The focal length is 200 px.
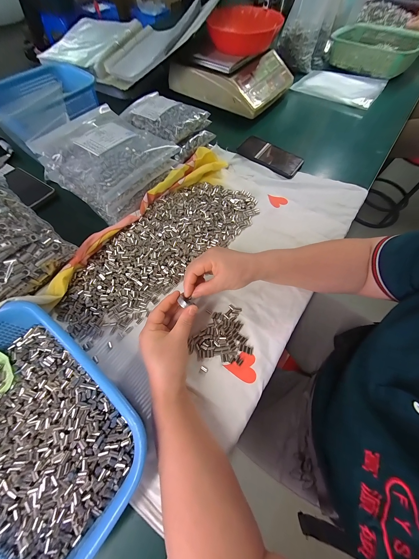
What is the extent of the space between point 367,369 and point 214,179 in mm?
465

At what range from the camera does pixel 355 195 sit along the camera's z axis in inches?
17.69

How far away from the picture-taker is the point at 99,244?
1.179ft

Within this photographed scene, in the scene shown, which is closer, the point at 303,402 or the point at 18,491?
the point at 18,491

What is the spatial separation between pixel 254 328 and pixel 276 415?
0.20 meters

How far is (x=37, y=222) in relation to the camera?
0.30m

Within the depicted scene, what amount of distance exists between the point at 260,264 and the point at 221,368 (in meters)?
0.17

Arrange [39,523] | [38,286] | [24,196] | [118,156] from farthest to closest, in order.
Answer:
[24,196] → [118,156] → [38,286] → [39,523]

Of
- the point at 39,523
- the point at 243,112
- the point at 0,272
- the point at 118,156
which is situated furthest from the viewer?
the point at 243,112

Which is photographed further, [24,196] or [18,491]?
[24,196]

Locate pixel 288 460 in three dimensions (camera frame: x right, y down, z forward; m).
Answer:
(0.140, 0.323, 0.350)

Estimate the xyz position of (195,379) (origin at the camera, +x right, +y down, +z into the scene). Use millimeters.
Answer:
(-21, 147, 289)

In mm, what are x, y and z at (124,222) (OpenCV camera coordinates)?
(-165, -110, 381)

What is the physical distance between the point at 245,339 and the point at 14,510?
0.32 metres

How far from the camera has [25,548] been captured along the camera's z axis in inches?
7.78

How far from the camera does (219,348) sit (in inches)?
12.06

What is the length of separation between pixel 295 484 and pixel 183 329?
1.233 ft

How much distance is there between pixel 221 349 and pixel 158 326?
107mm

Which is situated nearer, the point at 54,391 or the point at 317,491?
the point at 54,391

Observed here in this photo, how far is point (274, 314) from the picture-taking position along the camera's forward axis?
33.2 cm

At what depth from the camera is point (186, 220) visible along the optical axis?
400 millimetres

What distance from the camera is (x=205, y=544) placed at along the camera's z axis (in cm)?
17.6

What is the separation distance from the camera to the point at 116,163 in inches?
13.74
